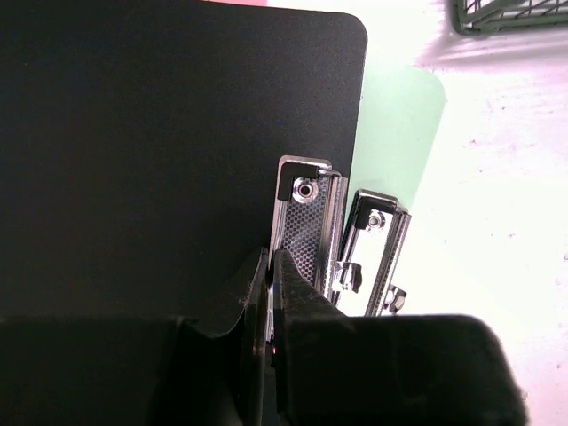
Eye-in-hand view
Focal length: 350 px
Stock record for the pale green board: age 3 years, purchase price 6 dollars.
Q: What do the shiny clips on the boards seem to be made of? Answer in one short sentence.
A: The clips seem to be made of metal.
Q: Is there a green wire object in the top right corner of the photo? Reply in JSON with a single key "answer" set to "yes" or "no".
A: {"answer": "yes"}
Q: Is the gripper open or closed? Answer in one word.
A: Closed
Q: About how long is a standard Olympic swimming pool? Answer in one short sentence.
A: A standard Olympic swimming pool is 50 metres long.
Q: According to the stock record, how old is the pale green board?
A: 3 years old
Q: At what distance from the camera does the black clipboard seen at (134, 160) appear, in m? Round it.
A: approximately 0.15 meters
